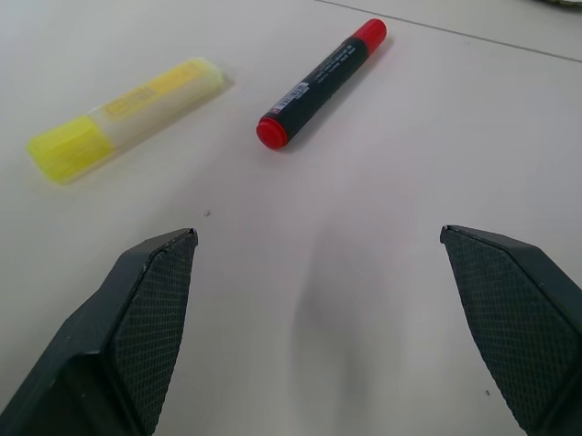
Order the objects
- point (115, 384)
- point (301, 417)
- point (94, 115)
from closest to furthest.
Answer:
point (115, 384), point (301, 417), point (94, 115)

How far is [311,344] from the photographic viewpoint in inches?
5.32

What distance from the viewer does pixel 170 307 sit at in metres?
0.078

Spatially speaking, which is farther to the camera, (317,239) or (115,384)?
(317,239)

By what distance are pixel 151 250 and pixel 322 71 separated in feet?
0.551

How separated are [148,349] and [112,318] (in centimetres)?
1.2

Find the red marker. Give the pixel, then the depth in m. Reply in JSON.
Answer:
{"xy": [320, 82], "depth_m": 0.204}

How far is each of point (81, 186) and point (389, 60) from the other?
20.1 centimetres

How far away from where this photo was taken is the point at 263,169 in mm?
184

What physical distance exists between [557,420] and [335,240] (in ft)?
0.342

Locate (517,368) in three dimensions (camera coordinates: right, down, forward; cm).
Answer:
(4.4, 3.0, 7.1)

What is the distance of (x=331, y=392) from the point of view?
0.126 meters

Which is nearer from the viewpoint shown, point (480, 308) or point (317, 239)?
point (480, 308)

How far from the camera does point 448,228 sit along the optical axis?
102mm

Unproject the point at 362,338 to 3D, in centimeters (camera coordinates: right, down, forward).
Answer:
(2.7, 4.5, 13.6)

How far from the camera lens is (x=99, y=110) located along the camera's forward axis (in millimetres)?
190

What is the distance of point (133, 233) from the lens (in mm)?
163

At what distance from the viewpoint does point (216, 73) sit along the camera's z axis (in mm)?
219
